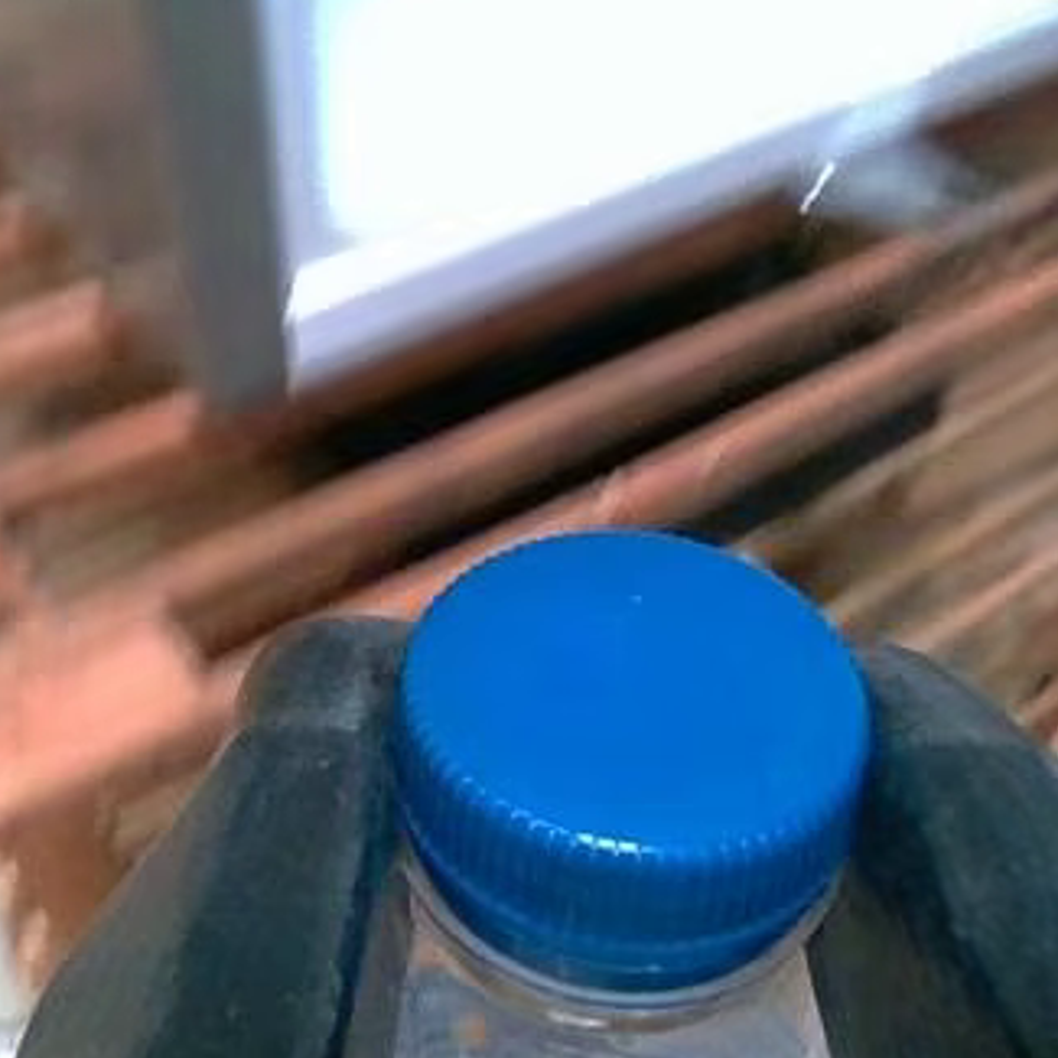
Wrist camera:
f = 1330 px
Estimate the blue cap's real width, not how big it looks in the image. 27 millimeters
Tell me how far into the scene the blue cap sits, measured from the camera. 78 millimeters
